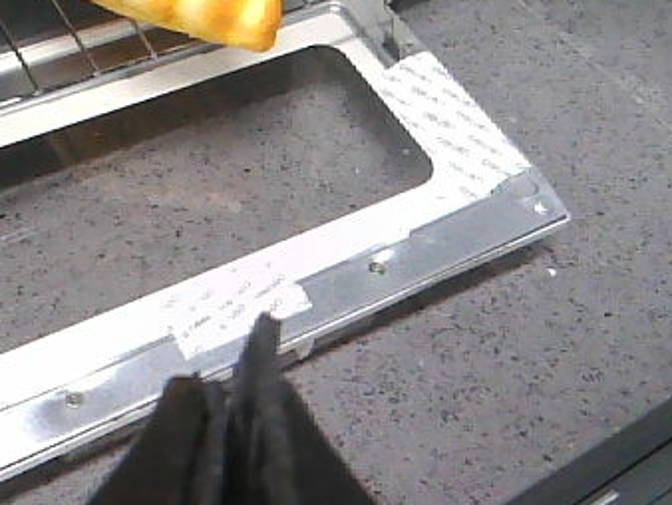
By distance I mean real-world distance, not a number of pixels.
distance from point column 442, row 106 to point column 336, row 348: 11.1 cm
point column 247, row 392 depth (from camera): 11.7 cm
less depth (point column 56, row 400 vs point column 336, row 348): Point column 56, row 400
